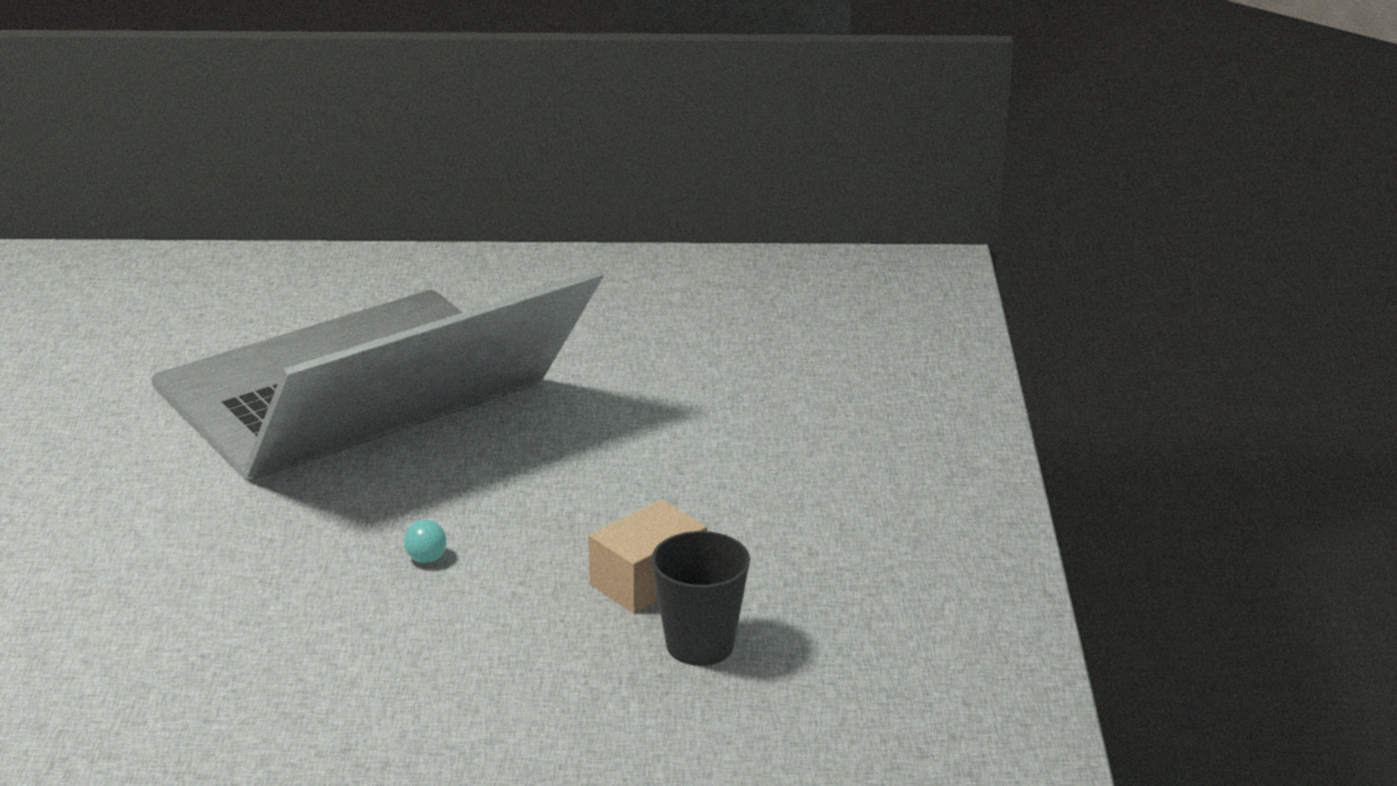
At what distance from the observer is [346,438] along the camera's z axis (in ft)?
7.64

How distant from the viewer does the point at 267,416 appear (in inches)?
86.23

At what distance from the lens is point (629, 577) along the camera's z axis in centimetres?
209.5

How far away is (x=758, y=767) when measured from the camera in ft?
6.33

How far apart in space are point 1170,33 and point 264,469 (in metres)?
3.12

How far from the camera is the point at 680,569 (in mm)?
2065

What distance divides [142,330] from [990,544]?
3.160 feet

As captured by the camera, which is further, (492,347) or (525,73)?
(525,73)

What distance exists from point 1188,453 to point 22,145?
1.76m

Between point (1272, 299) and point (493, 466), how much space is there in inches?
78.89

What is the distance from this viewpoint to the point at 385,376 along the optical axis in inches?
87.99

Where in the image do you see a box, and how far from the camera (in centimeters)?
(633, 553), 209.6 centimeters

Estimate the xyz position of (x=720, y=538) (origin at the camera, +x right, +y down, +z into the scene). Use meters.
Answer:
(0.020, 0.127, 2.055)

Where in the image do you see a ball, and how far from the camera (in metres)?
[425, 541], 2.152 metres

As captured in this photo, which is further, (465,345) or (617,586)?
(465,345)

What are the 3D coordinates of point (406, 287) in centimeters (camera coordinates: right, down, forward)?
(-32.7, -11.8, 264.0)

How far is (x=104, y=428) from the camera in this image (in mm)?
2378

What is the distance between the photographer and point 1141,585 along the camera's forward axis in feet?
10.59

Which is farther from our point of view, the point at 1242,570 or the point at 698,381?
the point at 1242,570
